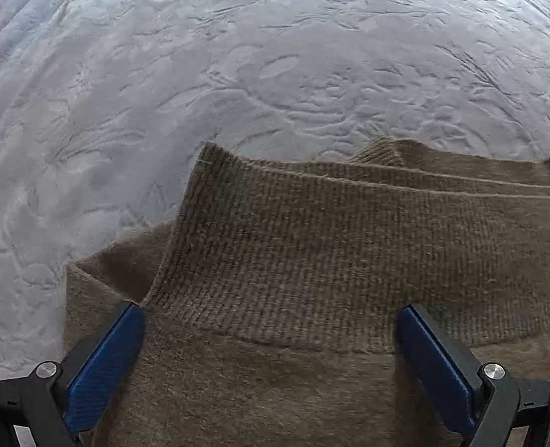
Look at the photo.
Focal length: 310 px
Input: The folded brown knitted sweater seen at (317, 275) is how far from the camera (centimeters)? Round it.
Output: Approximately 11cm.
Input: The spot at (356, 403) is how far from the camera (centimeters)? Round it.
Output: Approximately 9cm.
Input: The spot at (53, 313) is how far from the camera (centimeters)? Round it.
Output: Approximately 11cm.
